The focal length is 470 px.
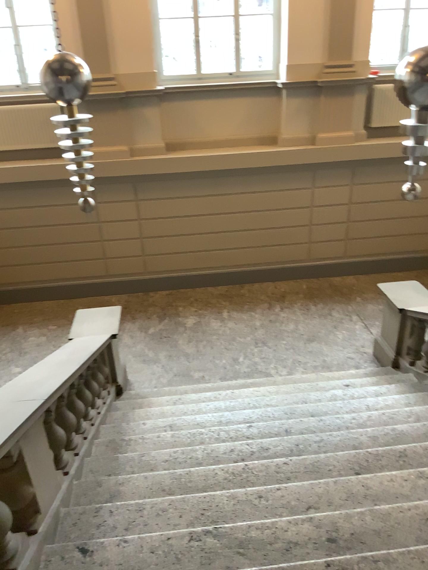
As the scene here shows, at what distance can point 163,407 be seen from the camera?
4.56 metres

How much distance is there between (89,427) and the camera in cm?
393

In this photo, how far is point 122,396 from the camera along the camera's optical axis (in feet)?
16.2

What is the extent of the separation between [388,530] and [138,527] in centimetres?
129

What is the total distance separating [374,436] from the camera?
11.5 ft

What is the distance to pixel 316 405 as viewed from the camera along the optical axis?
4.34m

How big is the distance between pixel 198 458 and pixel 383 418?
1.57 metres

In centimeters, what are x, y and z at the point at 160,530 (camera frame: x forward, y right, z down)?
(249, -28, 132)

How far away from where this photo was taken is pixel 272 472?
3.07 meters

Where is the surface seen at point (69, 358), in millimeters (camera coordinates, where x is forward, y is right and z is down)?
(3527, -1072, 594)

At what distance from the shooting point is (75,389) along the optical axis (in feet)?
11.5

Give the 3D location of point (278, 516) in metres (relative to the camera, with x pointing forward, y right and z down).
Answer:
(2.54, 0.35, 1.28)

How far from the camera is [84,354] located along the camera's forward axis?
3705 millimetres

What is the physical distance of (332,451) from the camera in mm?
3303

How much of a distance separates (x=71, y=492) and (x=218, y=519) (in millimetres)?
1024
